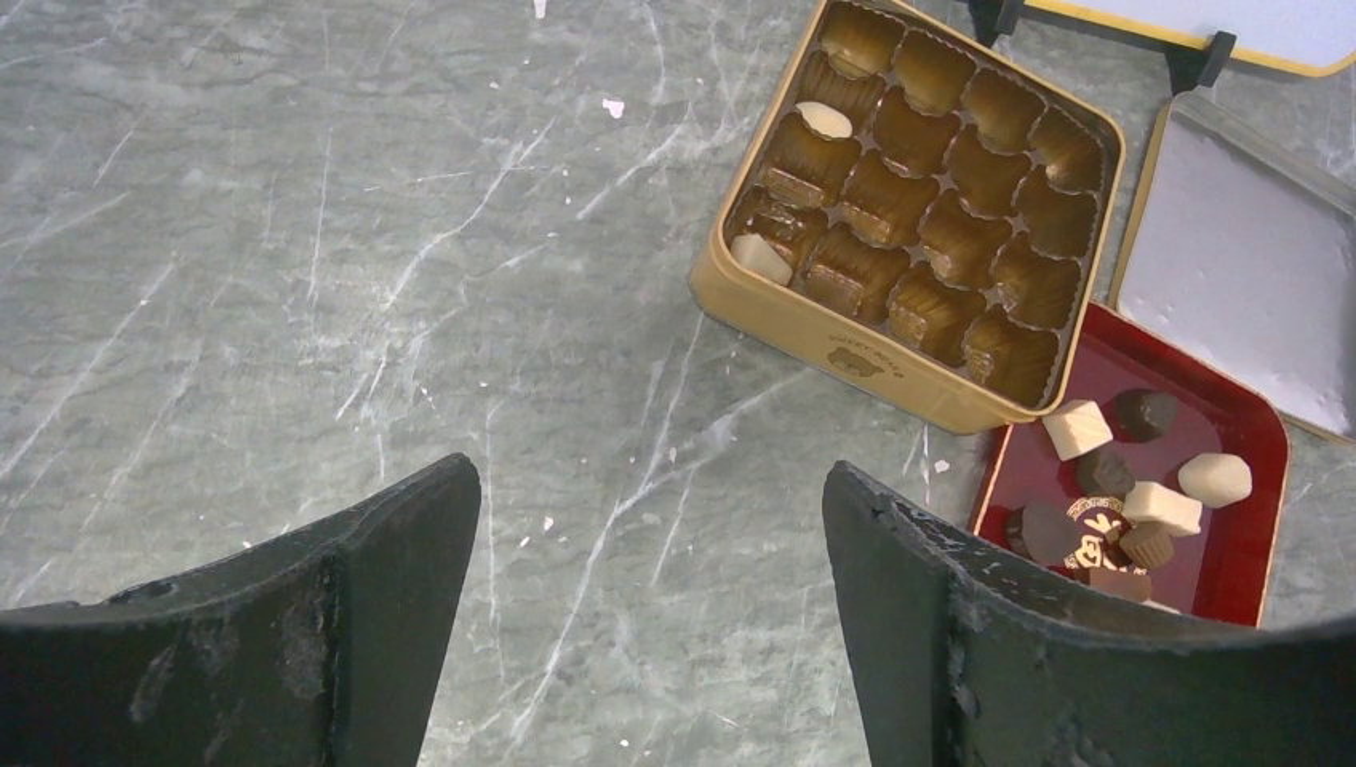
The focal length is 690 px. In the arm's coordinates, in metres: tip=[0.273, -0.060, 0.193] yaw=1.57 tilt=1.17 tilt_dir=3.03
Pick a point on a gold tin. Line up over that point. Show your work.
Gold tin: pixel (929, 219)
Going straight down, the gripper lands at: (565, 527)
Gap right in the picture ≈ 0.170 m
Gap up in the picture ≈ 0.152 m
Picture right, in the arm's axes = (cos(yaw), sin(yaw)) = (cos(1.57), sin(1.57)) = (0.001, 1.000)
Picture up, in the arm's axes = (-sin(yaw), cos(yaw)) = (-1.000, 0.001)
Move = gap right * picture right + gap up * picture up = 0.170 * (0.001, 1.000) + 0.152 * (-1.000, 0.001) = (-0.152, 0.170) m
New position = tip + move = (0.273, -0.060) + (-0.152, 0.170) = (0.121, 0.110) m
Length of the move = sqrt((-0.152)^2 + 0.170^2) = 0.228 m
Lined up already (within 0.02 m)? 0.228 >= 0.02, so no
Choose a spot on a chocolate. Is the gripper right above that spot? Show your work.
Chocolate: pixel (1142, 406)
Going straight down, the gripper lands at: (565, 527)
Gap right in the picture ≈ 0.309 m
Gap up in the picture ≈ 0.069 m
Picture right, in the arm's axes = (cos(yaw), sin(yaw)) = (cos(1.57), sin(1.57)) = (0.001, 1.000)
Picture up, in the arm's axes = (-sin(yaw), cos(yaw)) = (-1.000, 0.001)
Move = gap right * picture right + gap up * picture up = 0.309 * (0.001, 1.000) + 0.069 * (-1.000, 0.001) = (-0.069, 0.309) m
New position = tip + move = (0.273, -0.060) + (-0.069, 0.309) = (0.204, 0.249) m
Length of the move = sqrt((-0.069)^2 + 0.309^2) = 0.317 m
Lined up (within 0.02 m)? 0.317 >= 0.02, so no
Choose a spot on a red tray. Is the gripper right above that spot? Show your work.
Red tray: pixel (1212, 579)
Going straight down, the gripper lands at: (565, 527)
Gap right in the picture ≈ 0.358 m
Gap up in the picture ≈ -0.022 m
Picture right, in the arm's axes = (cos(yaw), sin(yaw)) = (cos(1.57), sin(1.57)) = (0.001, 1.000)
Picture up, in the arm's axes = (-sin(yaw), cos(yaw)) = (-1.000, 0.001)
Move = gap right * picture right + gap up * picture up = 0.358 * (0.001, 1.000) + (-0.022) * (-1.000, 0.001) = (0.022, 0.358) m
New position = tip + move = (0.273, -0.060) + (0.022, 0.358) = (0.295, 0.298) m
Length of the move = sqrt(0.022^2 + 0.358^2) = 0.359 m
Lined up (within 0.02 m)? 0.359 >= 0.02, so no
